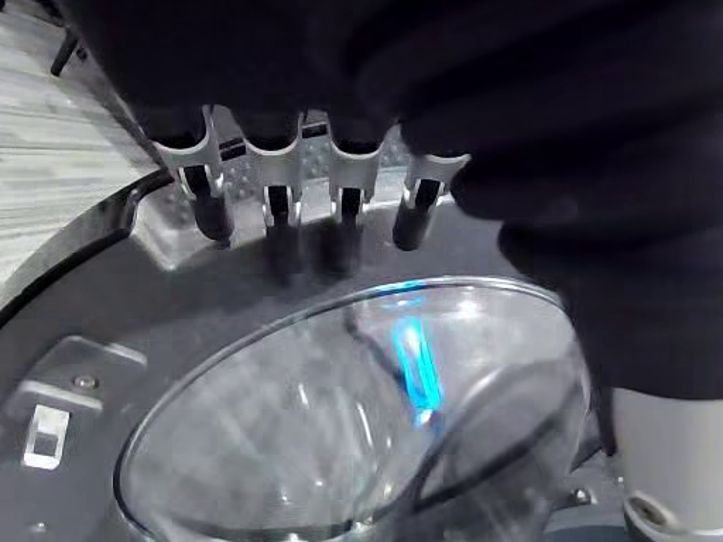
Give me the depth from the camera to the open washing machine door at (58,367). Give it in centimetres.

Roughly 15.0 centimetres.

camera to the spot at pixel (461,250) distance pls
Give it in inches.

It's roughly 6.5 inches from the lens.

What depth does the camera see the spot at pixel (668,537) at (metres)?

I'd estimate 0.072 metres.

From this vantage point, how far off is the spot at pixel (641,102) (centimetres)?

Approximately 4.7 centimetres.

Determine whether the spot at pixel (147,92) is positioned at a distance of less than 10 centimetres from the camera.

yes

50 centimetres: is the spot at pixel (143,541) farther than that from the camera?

no

